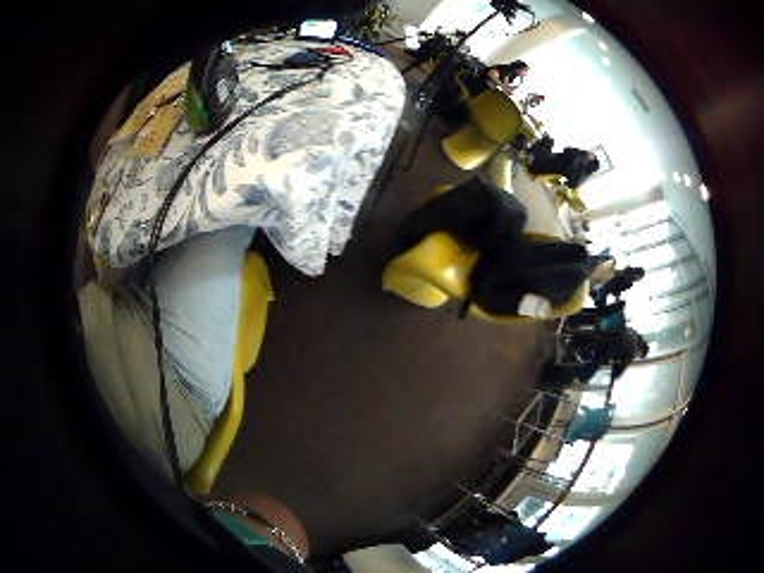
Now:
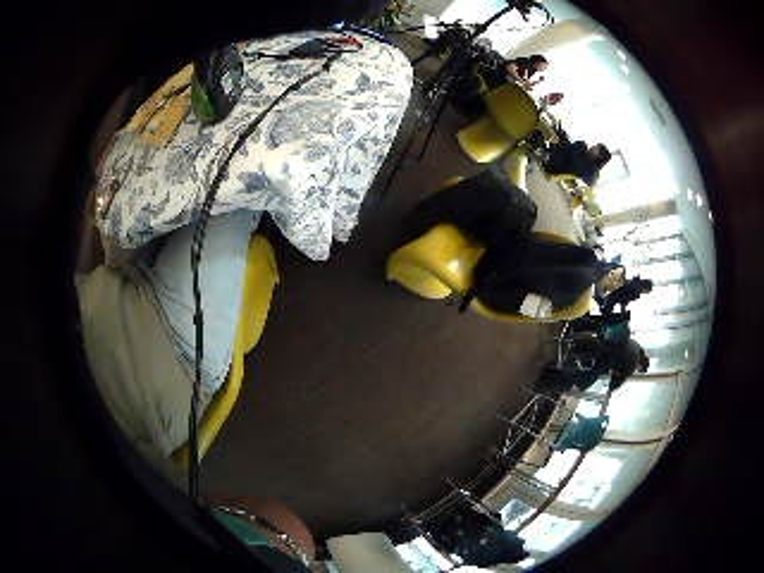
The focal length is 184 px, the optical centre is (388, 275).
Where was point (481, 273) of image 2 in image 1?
[477, 278]
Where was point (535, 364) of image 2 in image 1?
[535, 362]
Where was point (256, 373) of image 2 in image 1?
[257, 393]
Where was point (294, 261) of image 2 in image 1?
[290, 277]
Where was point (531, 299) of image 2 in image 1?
[530, 299]
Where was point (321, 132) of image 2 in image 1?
[320, 144]
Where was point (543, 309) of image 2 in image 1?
[541, 308]
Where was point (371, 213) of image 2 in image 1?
[364, 225]
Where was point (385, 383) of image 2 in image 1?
[389, 394]
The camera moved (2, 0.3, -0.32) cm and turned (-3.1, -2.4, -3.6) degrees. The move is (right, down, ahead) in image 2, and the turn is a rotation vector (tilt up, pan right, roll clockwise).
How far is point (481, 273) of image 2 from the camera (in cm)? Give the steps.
Match in image 1: (477, 278)
Lens distortion: small
With the camera's turn undone = (477, 278) rotated by (3.1, 2.4, 3.6) degrees = (487, 274)
Shift in x = 487 - 481 = 6 px, too small to triangulate
Depth by eye ≈ 66.5 cm
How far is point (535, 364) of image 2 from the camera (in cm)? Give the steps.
Match in image 1: (535, 362)
Lens distortion: too large to triangulate
Depth by eye ≈ 160.5 cm
